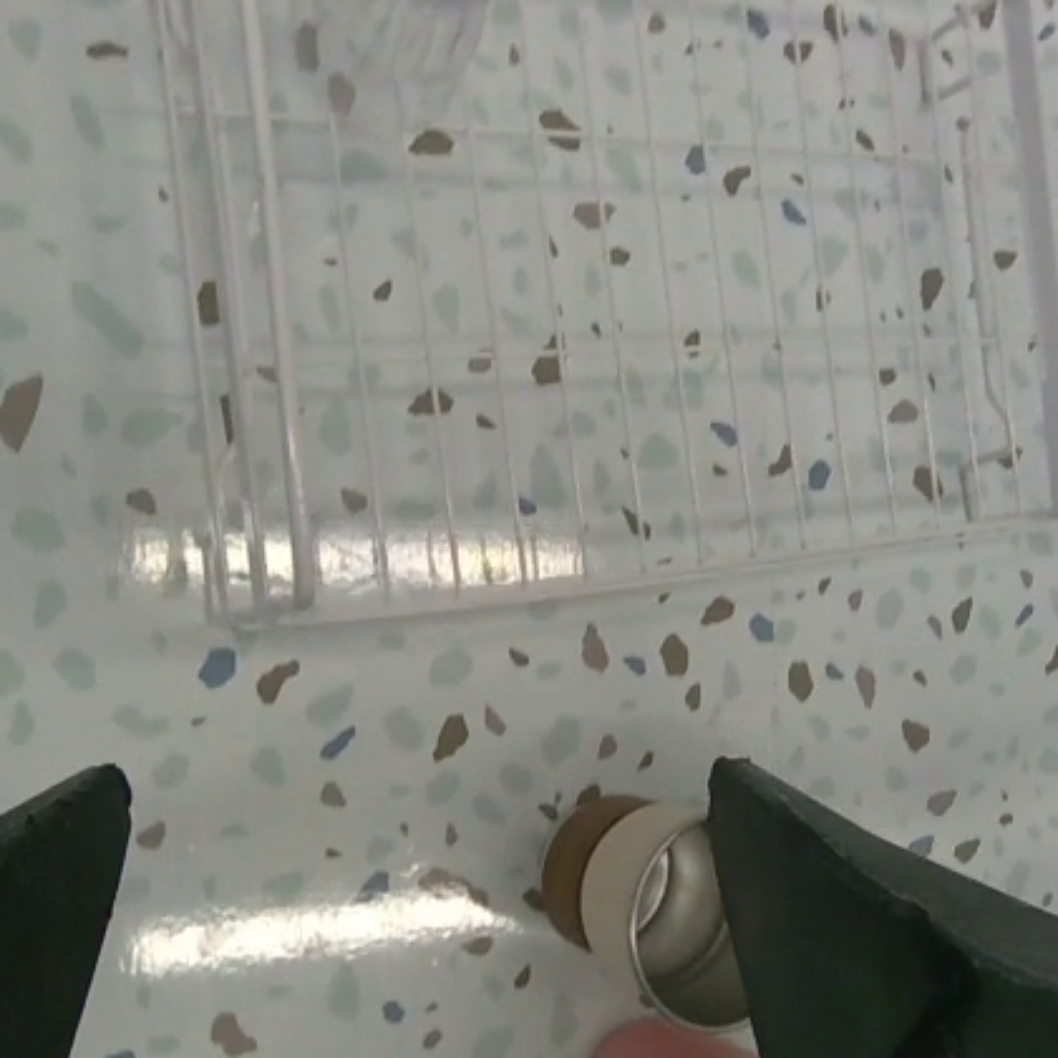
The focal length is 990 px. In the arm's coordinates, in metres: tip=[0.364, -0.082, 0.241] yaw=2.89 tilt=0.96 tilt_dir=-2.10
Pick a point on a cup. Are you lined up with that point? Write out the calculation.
Cup: pixel (636, 855)
Spot straight below the gripper: (218, 715)
Error right in the picture ≈ 0.136 m
Error up in the picture ≈ -0.049 m
Picture right, in the arm's axes = (cos(yaw), sin(yaw)) = (cos(2.89), sin(2.89)) = (-0.969, 0.249)
Picture up, in the arm's axes = (-sin(yaw), cos(yaw)) = (-0.249, -0.969)
Move = error right × picture right + error up × picture up = 0.136 × (-0.969, 0.249) + (-0.049) × (-0.249, -0.969) = (-0.120, 0.081) m
Target = tip + move = (0.364, -0.082) + (-0.120, 0.081) = (0.244, -0.001) m
Length of the move = √((-0.120)² + 0.081²) = 0.145 m
Lined up (within 0.02 m)? 0.145 ≥ 0.02, so no
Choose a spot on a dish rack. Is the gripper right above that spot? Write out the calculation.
Dish rack: pixel (724, 288)
Spot straight below the gripper: (218, 715)
Error right in the picture ≈ 0.224 m
Error up in the picture ≈ 0.194 m
Picture right, in the arm's axes = (cos(yaw), sin(yaw)) = (cos(2.89), sin(2.89)) = (-0.969, 0.249)
Picture up, in the arm's axes = (-sin(yaw), cos(yaw)) = (-0.249, -0.969)
Move = error right × picture right + error up × picture up = 0.224 × (-0.969, 0.249) + 0.194 × (-0.249, -0.969) = (-0.265, -0.132) m
Target = tip + move = (0.364, -0.082) + (-0.265, -0.132) = (0.099, -0.214) m
Length of the move = √((-0.265)² + (-0.132)²) = 0.296 m
Lined up (within 0.02 m)? 0.296 ≥ 0.02, so no
